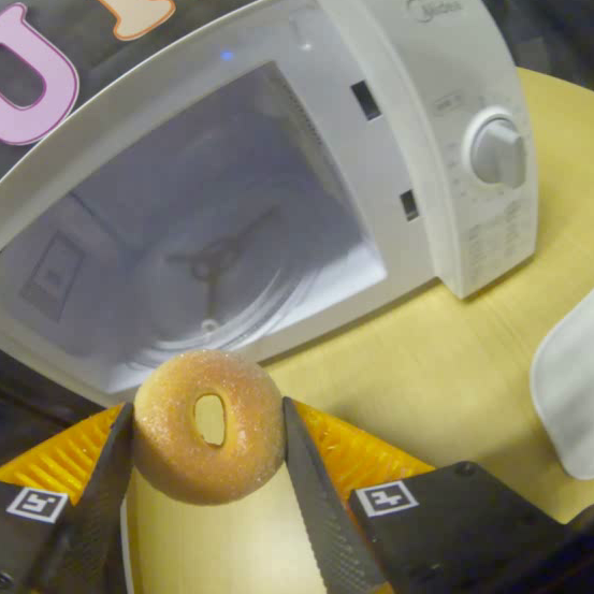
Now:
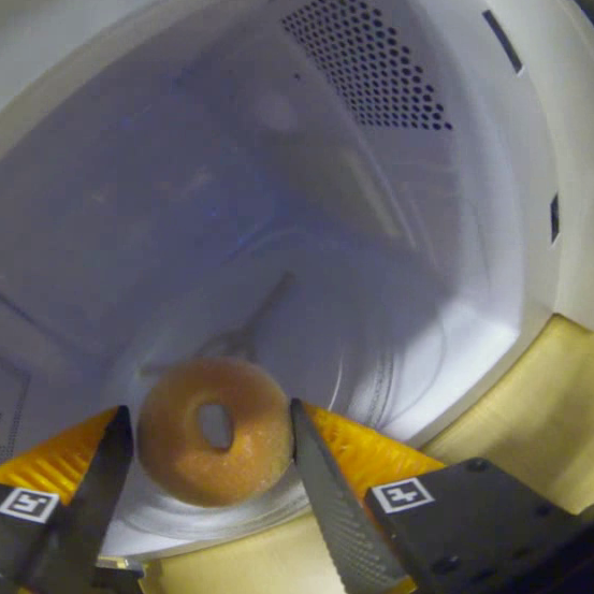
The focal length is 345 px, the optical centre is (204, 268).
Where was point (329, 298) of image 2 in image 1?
[293, 228]
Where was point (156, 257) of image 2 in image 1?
[190, 183]
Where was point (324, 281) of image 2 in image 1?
[295, 217]
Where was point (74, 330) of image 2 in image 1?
[125, 226]
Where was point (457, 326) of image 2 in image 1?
[354, 261]
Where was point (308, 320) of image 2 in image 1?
[275, 240]
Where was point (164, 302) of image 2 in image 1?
[191, 215]
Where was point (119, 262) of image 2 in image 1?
[164, 184]
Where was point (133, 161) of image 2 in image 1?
[183, 116]
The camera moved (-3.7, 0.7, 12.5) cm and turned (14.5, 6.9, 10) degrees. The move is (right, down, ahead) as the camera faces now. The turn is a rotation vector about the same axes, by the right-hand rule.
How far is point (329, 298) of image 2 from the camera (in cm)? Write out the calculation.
Same point in image 1: (293, 228)
Lens distortion: too large to triangulate
Depth by eye ≈ 21.7 cm
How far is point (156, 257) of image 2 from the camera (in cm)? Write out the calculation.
Same point in image 1: (190, 183)
Lens distortion: too large to triangulate
Depth by eye ≈ 29.4 cm
